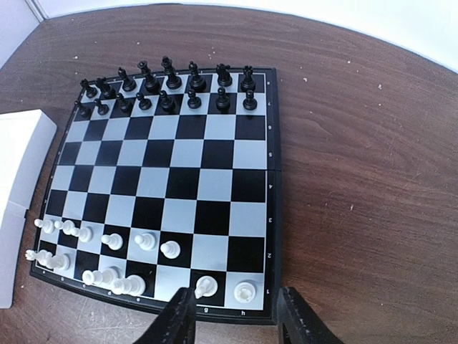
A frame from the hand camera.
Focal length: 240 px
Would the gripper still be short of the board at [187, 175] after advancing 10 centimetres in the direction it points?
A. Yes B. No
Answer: A
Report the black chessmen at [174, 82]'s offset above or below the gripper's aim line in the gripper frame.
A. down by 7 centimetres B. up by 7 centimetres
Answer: B
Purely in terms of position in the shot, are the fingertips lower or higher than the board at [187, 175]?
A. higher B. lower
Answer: B
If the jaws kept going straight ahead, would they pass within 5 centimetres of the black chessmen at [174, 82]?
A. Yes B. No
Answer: B
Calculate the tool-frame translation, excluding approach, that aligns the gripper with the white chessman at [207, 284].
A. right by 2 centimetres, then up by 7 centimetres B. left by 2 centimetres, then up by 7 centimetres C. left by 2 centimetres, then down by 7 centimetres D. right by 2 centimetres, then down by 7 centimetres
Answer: C
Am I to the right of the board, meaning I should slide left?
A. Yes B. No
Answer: A
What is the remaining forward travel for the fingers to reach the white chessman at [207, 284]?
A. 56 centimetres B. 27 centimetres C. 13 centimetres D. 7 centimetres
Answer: D
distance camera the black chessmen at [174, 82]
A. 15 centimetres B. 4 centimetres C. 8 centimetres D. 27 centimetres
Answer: D
